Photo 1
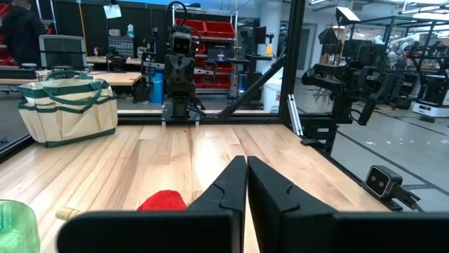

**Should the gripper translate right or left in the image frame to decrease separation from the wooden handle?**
Left.

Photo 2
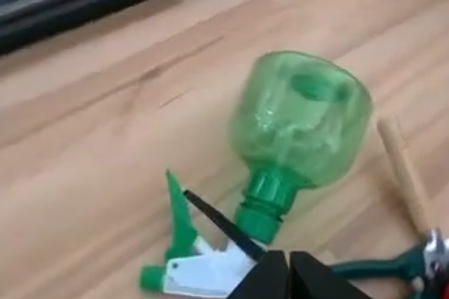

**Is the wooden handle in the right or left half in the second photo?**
Right.

